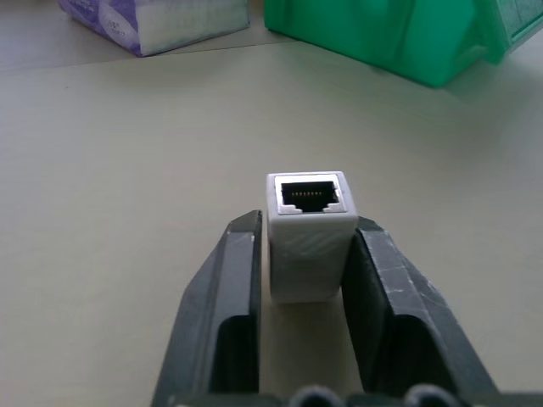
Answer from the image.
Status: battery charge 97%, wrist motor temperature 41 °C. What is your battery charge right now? 97%
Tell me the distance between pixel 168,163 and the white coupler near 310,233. ~8.8 centimetres
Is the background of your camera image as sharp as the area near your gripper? No, the objects in the background look softer and blurrier than the area near the gripper.
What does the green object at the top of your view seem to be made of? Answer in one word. Plastic
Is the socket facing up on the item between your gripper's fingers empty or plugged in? Empty, nothing plugged in
